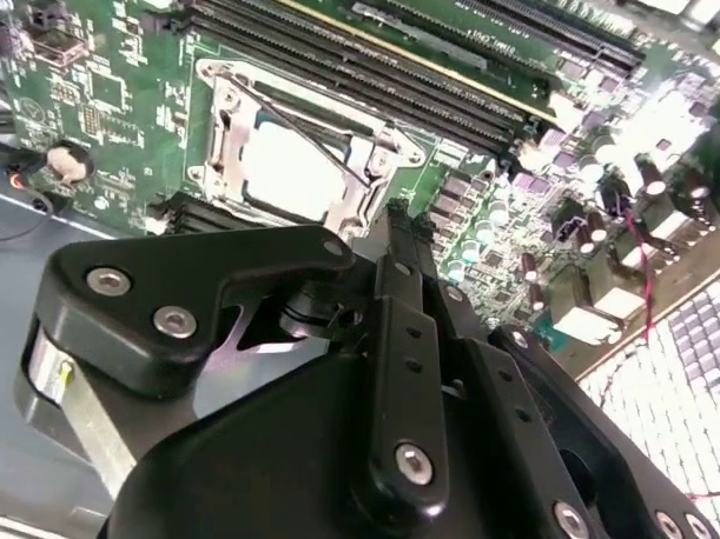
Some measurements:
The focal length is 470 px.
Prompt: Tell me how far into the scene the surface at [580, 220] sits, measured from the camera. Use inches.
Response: 7.7

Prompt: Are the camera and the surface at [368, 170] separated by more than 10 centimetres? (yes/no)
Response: Yes

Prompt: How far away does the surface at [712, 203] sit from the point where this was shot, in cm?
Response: 17.9

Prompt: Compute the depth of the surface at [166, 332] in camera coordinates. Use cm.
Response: 6.9

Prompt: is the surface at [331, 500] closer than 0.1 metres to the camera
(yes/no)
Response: Yes

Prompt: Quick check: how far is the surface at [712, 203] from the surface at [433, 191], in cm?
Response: 10.9

